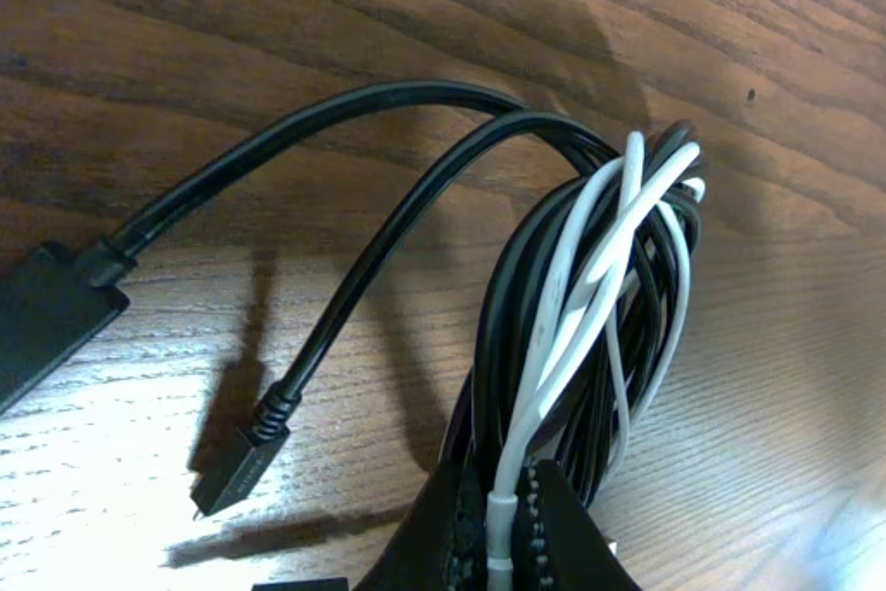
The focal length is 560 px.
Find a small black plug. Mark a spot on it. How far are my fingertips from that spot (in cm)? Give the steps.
Where the fingertips would meet: at (493, 493), depth ~ 9.5 cm
Small black plug: at (244, 457), depth ~ 11.6 cm
Ahead = object depth - fingertip depth = 11.6 - 9.5 = 2.1 cm
Right of the fingertips ~ -5.2 cm
Down from the fingertips ~ 0.0 cm
Total distance = sqrt(ahead**2 + right**2 + down**2) = sqrt(2.1**2 + (-5.2)**2 + 0.0**2) = 5.6 cm
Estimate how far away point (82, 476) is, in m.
0.103
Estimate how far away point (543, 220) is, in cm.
9.9
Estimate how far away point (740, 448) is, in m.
0.260
